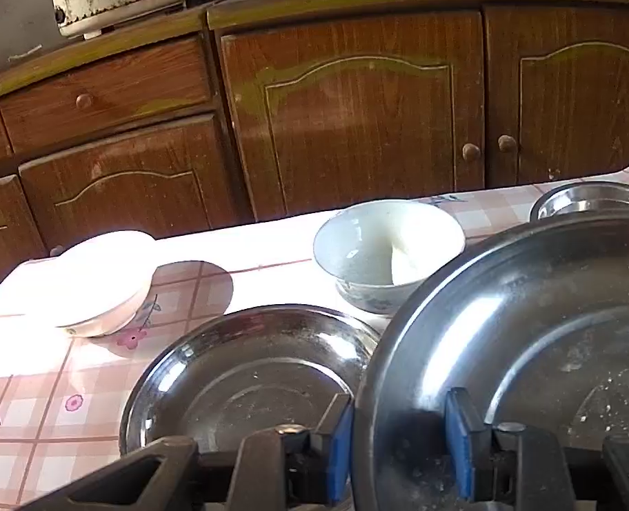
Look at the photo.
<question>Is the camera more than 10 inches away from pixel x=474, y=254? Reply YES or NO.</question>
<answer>NO.</answer>
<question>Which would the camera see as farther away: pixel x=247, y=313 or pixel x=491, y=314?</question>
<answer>Pixel x=247, y=313.</answer>
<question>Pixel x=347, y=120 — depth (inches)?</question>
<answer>28.7 inches.</answer>
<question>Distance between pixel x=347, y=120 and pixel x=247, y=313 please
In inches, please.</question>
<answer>15.8 inches.</answer>
